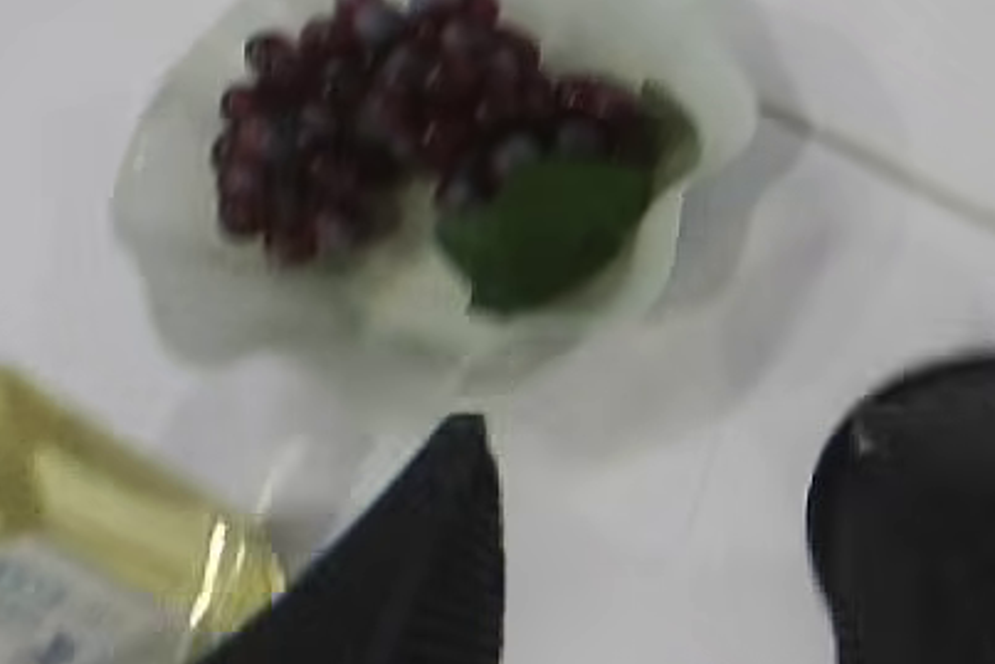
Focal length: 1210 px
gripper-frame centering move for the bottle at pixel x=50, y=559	left 136 millimetres and down 116 millimetres
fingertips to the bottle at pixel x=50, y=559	216 millimetres
